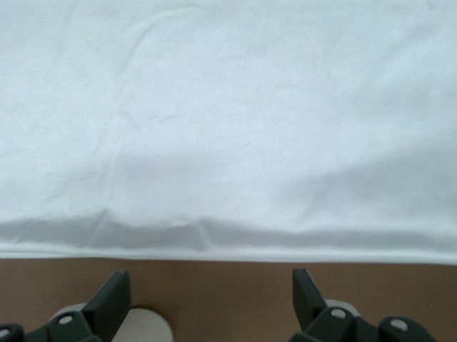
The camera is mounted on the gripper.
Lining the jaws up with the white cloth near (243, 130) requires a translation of 0.028 m right and 0.090 m up.
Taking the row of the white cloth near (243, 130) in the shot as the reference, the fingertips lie below it.
